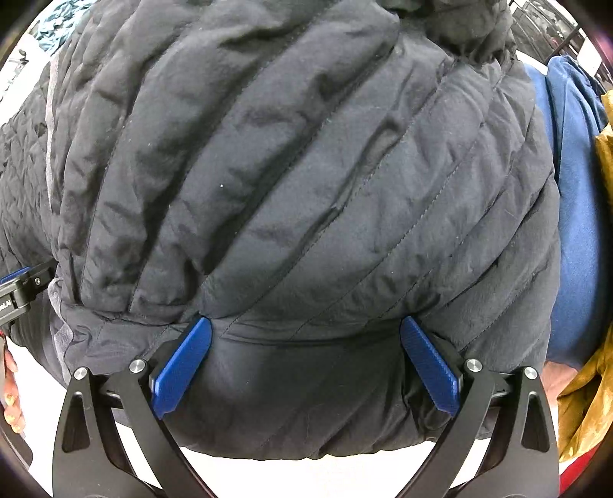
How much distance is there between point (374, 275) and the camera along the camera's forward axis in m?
0.10

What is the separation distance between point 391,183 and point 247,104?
65 mm

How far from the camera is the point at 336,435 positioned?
0.10 meters

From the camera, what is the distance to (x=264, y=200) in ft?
0.30

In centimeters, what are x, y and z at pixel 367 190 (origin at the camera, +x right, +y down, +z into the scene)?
(2.5, -2.4, 8.9)

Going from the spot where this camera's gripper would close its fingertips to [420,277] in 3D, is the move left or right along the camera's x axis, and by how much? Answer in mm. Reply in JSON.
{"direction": "right", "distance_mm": 53}

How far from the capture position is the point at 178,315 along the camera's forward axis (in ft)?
0.38

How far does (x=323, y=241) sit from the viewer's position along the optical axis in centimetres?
9.4

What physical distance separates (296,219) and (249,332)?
6.2 centimetres

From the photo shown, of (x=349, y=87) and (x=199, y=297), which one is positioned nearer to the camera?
(x=349, y=87)

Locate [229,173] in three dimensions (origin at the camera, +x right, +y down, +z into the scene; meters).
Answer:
(-0.029, -0.030, 0.086)

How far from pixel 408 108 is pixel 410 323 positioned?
97 millimetres

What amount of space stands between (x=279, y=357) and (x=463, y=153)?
0.13 meters

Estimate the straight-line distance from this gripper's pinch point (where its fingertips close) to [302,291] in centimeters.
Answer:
3.3

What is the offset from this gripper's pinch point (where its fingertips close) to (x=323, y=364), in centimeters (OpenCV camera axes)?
(0.9, 2.1, -2.1)

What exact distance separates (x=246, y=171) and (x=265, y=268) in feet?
0.13

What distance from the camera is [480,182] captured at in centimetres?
8.2

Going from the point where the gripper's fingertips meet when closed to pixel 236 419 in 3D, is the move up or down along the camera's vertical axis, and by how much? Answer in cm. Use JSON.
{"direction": "down", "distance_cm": 5.1}

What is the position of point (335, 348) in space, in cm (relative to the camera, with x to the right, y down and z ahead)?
(1.6, 5.0, 11.2)

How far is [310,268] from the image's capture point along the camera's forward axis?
0.320 feet

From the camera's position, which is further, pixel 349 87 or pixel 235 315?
pixel 235 315

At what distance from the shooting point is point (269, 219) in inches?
3.62

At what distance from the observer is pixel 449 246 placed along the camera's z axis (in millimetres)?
93

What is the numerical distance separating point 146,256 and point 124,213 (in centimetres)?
2.5
